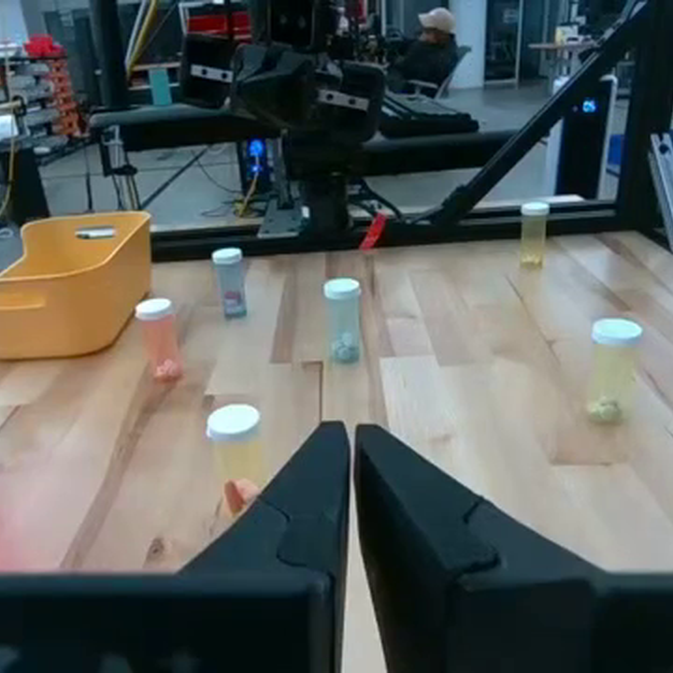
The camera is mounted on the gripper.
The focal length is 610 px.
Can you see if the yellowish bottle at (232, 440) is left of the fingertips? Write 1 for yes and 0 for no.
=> 1
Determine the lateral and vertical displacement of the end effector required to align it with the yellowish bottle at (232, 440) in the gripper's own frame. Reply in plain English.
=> Move the gripper 4.4 centimeters to the left and 9.8 centimeters down.
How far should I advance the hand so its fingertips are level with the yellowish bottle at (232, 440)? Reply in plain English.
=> The yellowish bottle at (232, 440) is 17.8 centimeters ahead.
